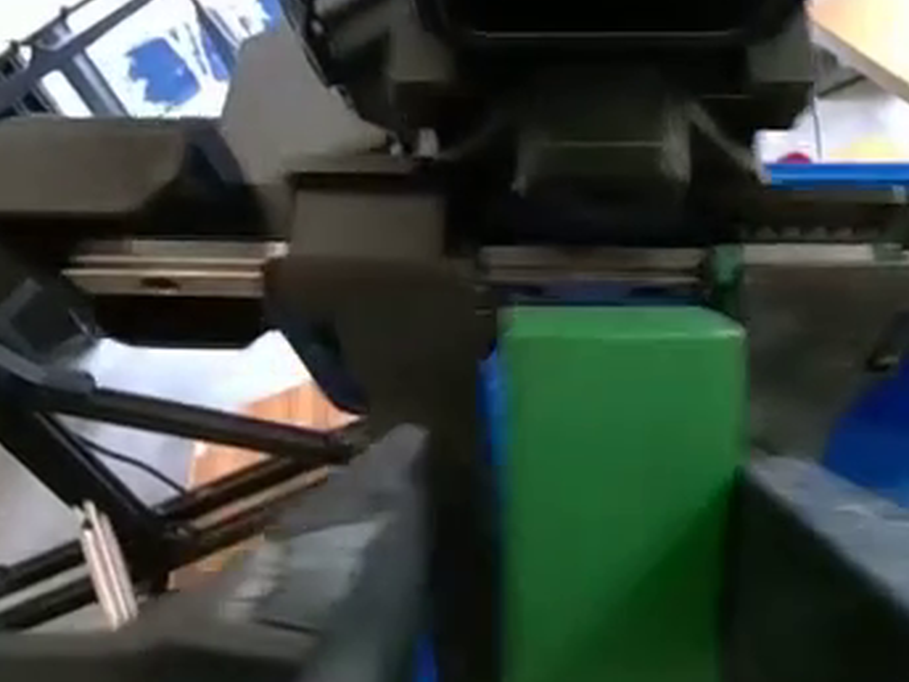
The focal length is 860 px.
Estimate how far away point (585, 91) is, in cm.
12.8
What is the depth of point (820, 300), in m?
0.121
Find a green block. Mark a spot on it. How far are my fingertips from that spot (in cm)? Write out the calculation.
Where the fingertips would meet: at (574, 455), depth ≈ 10.9 cm
Green block: at (624, 374), depth ≈ 9.0 cm
Forward = object depth - fingertip depth = 9.0 - 10.9 = -1.9 cm
Right of the fingertips ≈ 0.3 cm
Down from the fingertips ≈ -1.2 cm
Total distance = √(forward² + right² + down²) = √((-1.9)² + 0.3² + (-1.2)²) = 2.3 cm
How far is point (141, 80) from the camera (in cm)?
282.3
